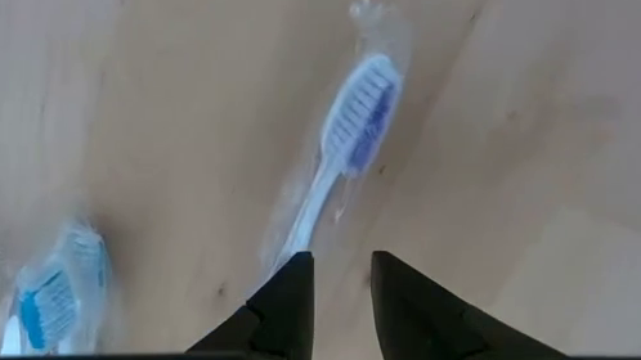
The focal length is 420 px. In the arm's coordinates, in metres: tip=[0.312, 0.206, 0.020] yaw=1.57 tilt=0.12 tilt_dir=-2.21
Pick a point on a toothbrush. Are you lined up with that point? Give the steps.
Toothbrush: pixel (358, 118)
Spot straight below the gripper: (340, 232)
Error right in the picture ≈ 0.005 m
Error up in the picture ≈ 0.037 m
Picture right, in the arm's axes = (cos(yaw), sin(yaw)) = (cos(1.57), sin(1.57)) = (0.001, 1.000)
Picture up, in the arm's axes = (-sin(yaw), cos(yaw)) = (-1.000, 0.001)
Move = error right × picture right + error up × picture up = 0.005 × (0.001, 1.000) + 0.037 × (-1.000, 0.001) = (-0.037, 0.005) m
Target = tip + move = (0.312, 0.206) + (-0.037, 0.005) = (0.275, 0.211) m
Distance to move = √((-0.037)² + 0.005²) = 0.037 m
Lined up (within 0.02 m)? 0.037 ≥ 0.02, so no
